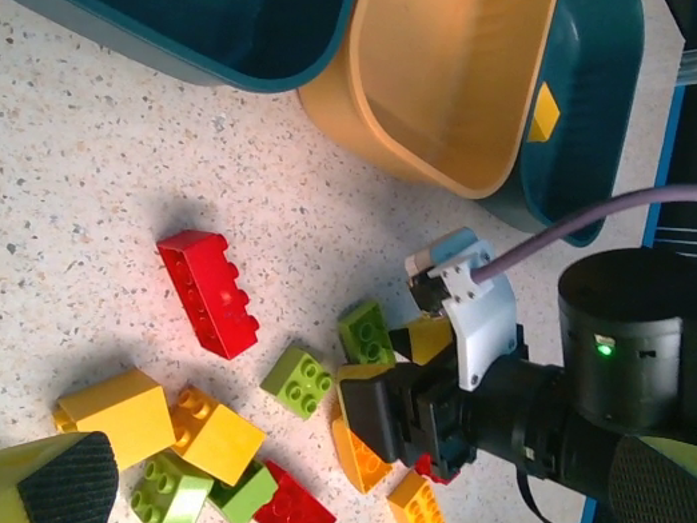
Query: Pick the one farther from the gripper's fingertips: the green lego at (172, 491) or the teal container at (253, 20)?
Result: teal container
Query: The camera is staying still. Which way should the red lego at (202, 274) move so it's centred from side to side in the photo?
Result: right
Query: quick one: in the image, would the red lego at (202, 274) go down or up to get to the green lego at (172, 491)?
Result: down
